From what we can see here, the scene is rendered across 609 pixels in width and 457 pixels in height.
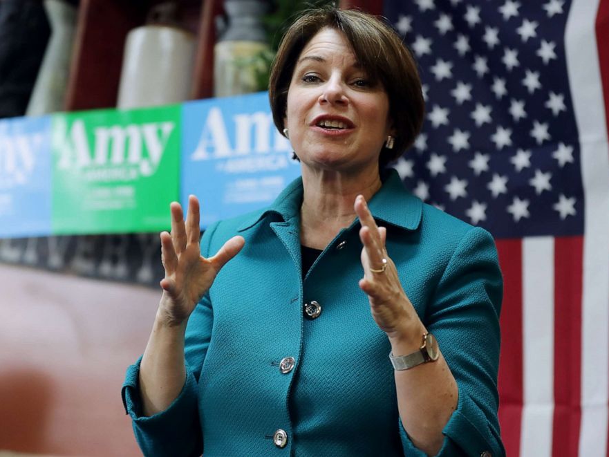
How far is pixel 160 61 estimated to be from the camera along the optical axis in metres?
3.01

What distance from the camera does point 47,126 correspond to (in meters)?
3.04

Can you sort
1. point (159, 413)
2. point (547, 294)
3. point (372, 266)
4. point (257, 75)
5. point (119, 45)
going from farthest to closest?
1. point (119, 45)
2. point (257, 75)
3. point (547, 294)
4. point (159, 413)
5. point (372, 266)

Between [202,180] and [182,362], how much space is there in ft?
4.49

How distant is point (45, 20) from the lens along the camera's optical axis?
3300mm

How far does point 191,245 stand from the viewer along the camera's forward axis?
135 centimetres

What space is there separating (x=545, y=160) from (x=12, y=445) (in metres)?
2.20

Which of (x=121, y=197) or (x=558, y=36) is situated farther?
(x=121, y=197)

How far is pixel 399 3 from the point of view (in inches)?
98.5

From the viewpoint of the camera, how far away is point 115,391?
3033 millimetres

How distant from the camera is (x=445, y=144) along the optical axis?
2.45m

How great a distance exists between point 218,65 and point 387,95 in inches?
55.6

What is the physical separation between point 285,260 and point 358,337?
0.24 metres

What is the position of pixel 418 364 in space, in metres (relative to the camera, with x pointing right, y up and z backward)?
(0.16, -0.19, -1.20)

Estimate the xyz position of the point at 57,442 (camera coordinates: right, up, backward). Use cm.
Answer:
(-91, -79, -310)

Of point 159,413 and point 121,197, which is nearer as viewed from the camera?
point 159,413

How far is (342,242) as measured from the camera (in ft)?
4.82

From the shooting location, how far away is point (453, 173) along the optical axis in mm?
2431

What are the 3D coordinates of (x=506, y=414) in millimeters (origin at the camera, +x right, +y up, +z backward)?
(547, -504, -2278)

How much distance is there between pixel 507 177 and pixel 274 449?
132cm

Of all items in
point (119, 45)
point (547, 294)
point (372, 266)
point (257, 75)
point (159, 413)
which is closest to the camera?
point (372, 266)

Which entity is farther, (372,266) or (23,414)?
(23,414)

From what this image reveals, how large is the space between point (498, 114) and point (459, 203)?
0.91 ft
